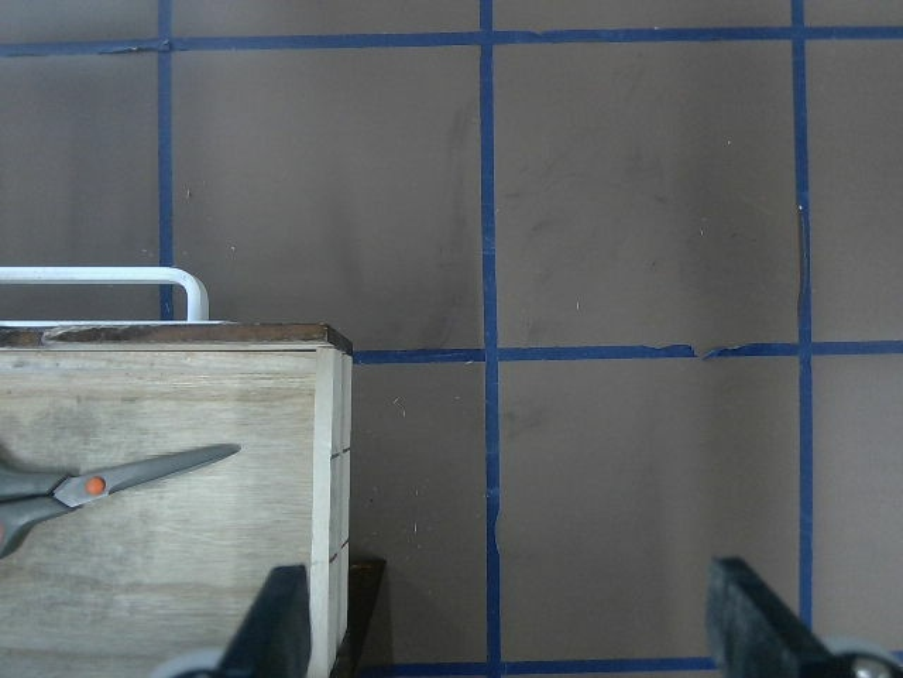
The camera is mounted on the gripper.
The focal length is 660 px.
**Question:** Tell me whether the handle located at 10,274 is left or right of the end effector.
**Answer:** Left!

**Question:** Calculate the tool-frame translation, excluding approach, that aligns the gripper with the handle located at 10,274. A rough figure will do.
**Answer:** Move 0.25 meters left and 0.07 meters up.

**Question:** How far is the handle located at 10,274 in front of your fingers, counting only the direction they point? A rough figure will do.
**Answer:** I'd say 0.19 meters.

